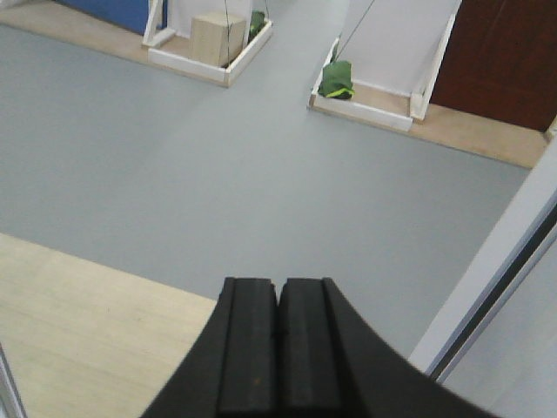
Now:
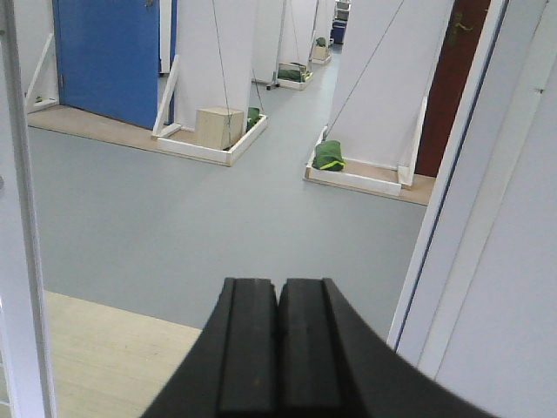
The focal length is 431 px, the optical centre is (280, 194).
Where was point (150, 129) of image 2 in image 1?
[141, 34]
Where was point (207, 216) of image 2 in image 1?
[200, 151]
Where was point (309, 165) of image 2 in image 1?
[314, 92]
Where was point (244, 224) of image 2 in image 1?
[240, 163]
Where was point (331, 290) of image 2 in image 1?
on the gripper
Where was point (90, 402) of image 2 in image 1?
[70, 374]
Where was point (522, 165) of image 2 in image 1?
out of view
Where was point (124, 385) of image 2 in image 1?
[105, 355]
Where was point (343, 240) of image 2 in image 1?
[344, 186]
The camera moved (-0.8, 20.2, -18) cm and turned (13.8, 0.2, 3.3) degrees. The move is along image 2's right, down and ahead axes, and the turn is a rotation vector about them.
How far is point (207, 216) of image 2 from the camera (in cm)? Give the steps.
In image 1: (200, 151)
Lens distortion: small
Corrected for the turn = (200, 151) rotated by (-13.8, -0.2, -3.3) degrees = (199, 260)
Disparity in y = 260 - 216 = 44 px
Pixels from centre = 260 - 194 = 66 px
Depth = (focal length * move down - pixels from centre * move ahead) / disparity = (431 * 20.2 - 66 * (-18)) / 44 = (8706.2 - (-1188)) / 44 = 9894.2 / 44 = 224.9 cm
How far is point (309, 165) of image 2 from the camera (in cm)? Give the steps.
In image 1: (314, 92)
Lens distortion: small
Corrected for the turn = (314, 92) rotated by (-13.8, -0.2, -3.3) degrees = (309, 196)
Disparity in y = 196 - 165 = 31 px
Pixels from centre = 196 - 194 = 2 px
Depth = (focal length * move down - pixels from centre * move ahead) / disparity = (431 * 20.2 - 2 * (-18)) / 31 = (8706.2 - (-36)) / 31 = 8742.2 / 31 = 282.0 cm
